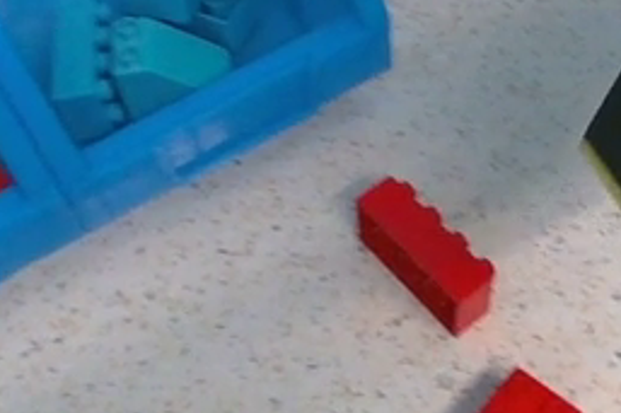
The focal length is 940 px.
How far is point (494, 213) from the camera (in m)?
0.416
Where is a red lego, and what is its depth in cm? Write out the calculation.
Location: (402, 230)
Endpoints: (365, 192), (485, 312)
Span in the image = sqrt((485 - 365)**2 + (312 - 192)**2) = 170 px
True span ~ 6.8 cm
Distance from the camera = focal length * true span / span in the image = 940 * 6.8 / 170 = 37.6 cm
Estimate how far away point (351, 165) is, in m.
0.430
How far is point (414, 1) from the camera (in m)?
0.479
